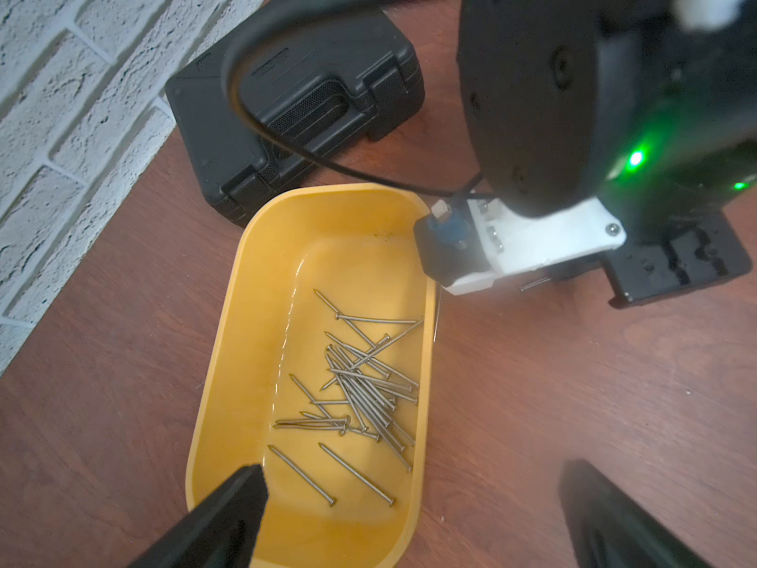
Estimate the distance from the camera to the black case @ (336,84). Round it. 29 cm
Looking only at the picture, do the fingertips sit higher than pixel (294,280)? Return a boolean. False
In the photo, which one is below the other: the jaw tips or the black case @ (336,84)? The jaw tips
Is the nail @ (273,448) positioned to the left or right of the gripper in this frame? Left
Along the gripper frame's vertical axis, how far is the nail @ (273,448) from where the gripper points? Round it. Down 15 cm
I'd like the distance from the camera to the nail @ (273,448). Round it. 27 cm
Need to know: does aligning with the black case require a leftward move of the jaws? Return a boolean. True
